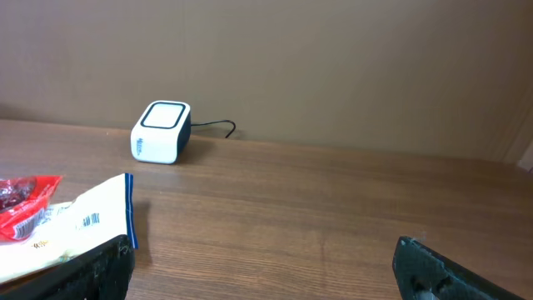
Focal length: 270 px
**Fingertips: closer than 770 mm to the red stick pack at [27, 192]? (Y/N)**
Y

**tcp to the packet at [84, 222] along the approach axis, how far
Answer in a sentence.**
The along-axis distance from the fingertips to the packet at [84, 222] works out to 15.8 cm.

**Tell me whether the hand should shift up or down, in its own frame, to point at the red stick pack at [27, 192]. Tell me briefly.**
You'd move down.

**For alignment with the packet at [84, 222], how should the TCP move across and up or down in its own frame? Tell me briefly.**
Move the gripper 19.5 cm left and 12.1 cm down.

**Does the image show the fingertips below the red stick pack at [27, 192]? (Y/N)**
Y.

